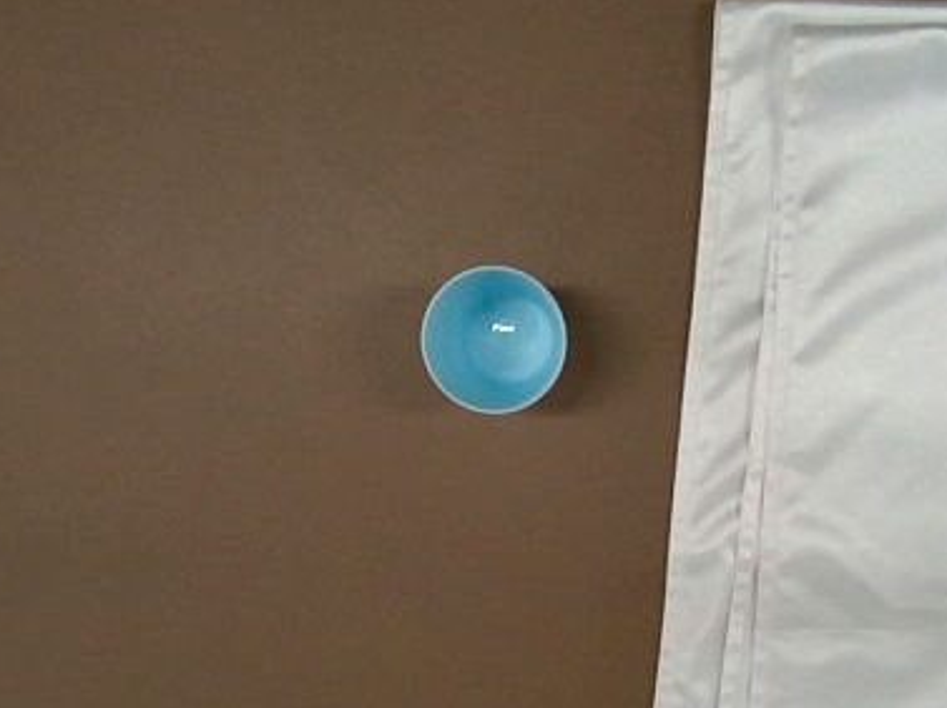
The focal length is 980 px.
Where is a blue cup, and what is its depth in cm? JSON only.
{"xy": [493, 322], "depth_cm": 58.7}
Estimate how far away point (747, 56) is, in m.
0.556
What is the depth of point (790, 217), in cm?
56.9
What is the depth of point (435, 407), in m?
0.599
